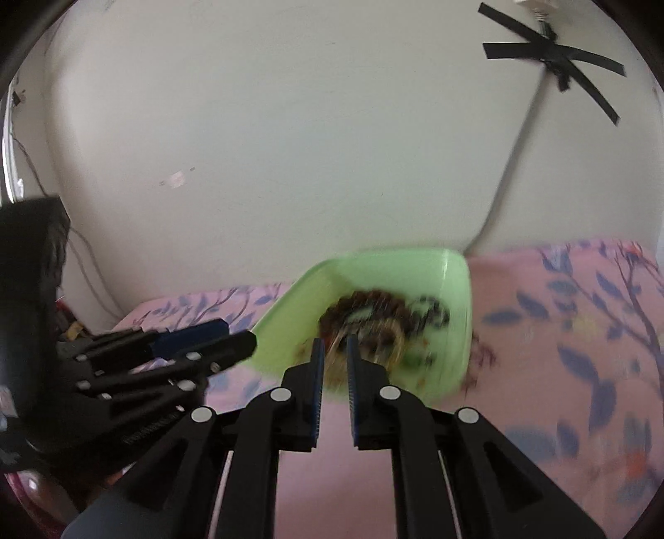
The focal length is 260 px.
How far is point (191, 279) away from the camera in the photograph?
430 millimetres

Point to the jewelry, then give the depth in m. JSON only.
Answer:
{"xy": [382, 324], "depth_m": 0.232}

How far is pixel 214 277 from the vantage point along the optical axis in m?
0.41

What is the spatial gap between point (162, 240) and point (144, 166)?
0.466ft

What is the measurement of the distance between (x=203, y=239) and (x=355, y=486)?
37.7 cm

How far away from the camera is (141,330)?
0.14 metres

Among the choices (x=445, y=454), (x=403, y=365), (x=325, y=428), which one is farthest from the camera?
(x=403, y=365)

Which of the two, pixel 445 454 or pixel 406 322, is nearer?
pixel 445 454

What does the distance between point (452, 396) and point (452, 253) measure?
13.3 centimetres

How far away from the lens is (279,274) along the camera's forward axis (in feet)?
1.21

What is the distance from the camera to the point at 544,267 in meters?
0.22

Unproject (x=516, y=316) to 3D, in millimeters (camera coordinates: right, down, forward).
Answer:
(173, 31, 196)

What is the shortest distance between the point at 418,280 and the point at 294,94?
0.776 feet

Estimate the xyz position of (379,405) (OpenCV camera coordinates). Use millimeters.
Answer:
(15, 40, 75)

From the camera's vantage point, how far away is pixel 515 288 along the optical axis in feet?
0.73

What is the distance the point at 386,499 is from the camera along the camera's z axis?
11.2 centimetres

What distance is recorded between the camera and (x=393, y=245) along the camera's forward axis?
0.954ft
